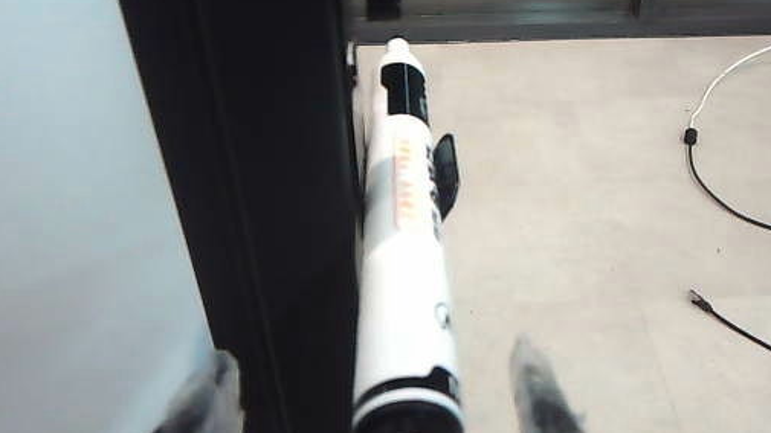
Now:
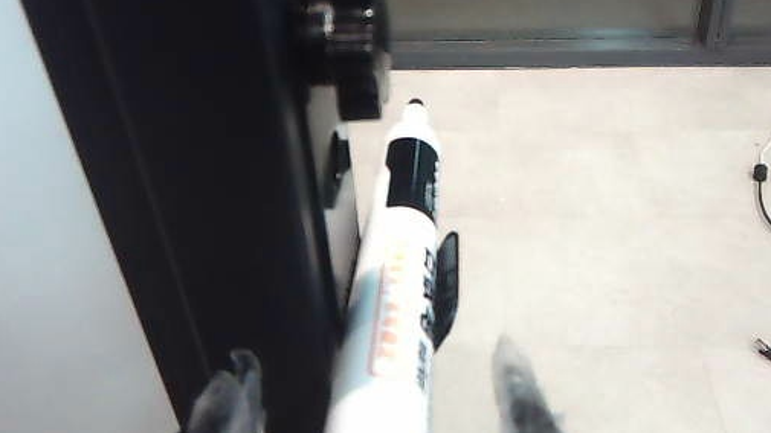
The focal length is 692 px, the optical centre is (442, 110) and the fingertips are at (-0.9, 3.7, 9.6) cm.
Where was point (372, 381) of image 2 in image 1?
[399, 233]
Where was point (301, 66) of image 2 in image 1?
out of view
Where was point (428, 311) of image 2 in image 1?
[434, 190]
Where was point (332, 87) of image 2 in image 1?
out of view
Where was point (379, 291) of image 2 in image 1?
[393, 174]
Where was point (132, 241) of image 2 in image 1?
[180, 147]
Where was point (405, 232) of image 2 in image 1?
[407, 132]
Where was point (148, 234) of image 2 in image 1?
[204, 127]
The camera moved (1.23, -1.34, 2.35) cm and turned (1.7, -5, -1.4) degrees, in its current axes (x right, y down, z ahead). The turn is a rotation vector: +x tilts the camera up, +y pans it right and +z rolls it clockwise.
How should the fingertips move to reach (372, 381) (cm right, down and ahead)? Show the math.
Match in image 1: (399, 233)
Lens distortion: small
With the camera's turn undone = (399, 233) rotated by (-1.7, 5, 1.4) degrees = (456, 254)
Parallax in y = 254 − 381 = -127 px
Pixels from centre = 254 − 110 = 144 px
Depth = (focal length × move down − pixels from centre × move ahead) ÷ parallax = (692 × (-1.34) − 144 × 2.35) ÷ (-127) = (-927.28 − 338.4) ÷ (-127) = -1265.68 ÷ (-127) = 10.0 cm
Right of the camera = (x − centre x) × depth ÷ focal length = (372 − 442) × 10.0 ÷ 692 = -1.0 cm
Down from the camera = (y − centre y) × depth ÷ focal length = (381 − 110) × 10.0 ÷ 692 = 3.9 cm
From the fingertips = (right, down, depth) − fingertips = (-1.0, 3.9, 10.0) − (-0.9, 3.7, 9.6) = (-0.1, 0.2, 0.4) cm
Between the fingers? yes
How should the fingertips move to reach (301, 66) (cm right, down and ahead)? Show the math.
Match in image 1: out of view, so can't triangulate
Depth ≈ 9.1 cm
Right of the camera = (x − centre x) × depth ÷ focal length = (301 − 442) × 9.1 ÷ 692 = -1.9 cm
Down from the camera = (y − centre y) × depth ÷ focal length = (66 − 110) × 9.1 ÷ 692 = -0.6 cm
From the fingertips = (right, down, depth) − fingertips = (-1.9, -0.6, 9.1) − (-0.9, 3.7, 9.6) = (-1.0, -4.3, -0.5) cm
Between the fingers? no
